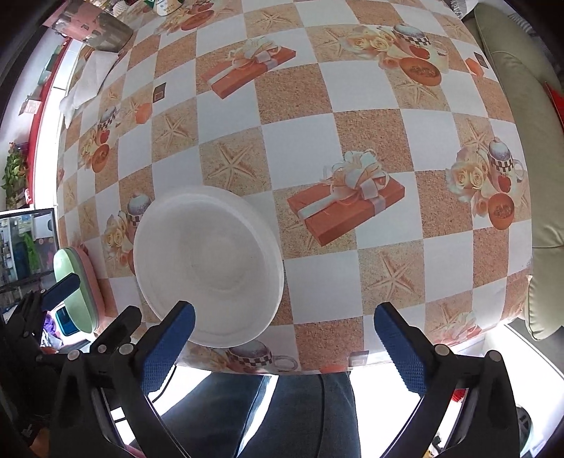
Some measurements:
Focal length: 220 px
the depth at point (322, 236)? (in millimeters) 158 millimeters
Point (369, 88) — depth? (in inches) 5.3 inches
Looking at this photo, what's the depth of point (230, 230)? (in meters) 0.166 meters
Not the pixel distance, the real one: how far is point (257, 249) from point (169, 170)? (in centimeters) 10.5 centimeters
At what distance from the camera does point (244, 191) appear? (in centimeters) 16.1 centimeters
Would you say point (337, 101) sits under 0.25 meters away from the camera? yes
